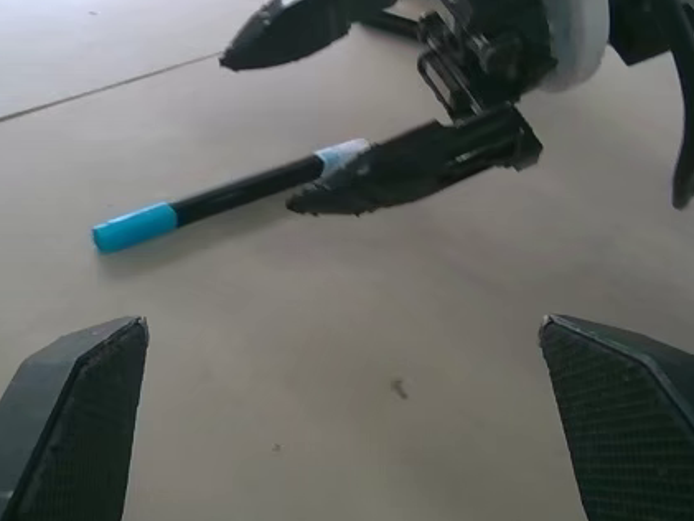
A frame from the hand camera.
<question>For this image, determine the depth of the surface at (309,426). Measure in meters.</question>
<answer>0.213</answer>
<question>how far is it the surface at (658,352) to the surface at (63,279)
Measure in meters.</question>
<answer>0.204</answer>
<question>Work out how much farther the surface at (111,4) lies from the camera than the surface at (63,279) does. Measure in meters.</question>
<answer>0.151</answer>
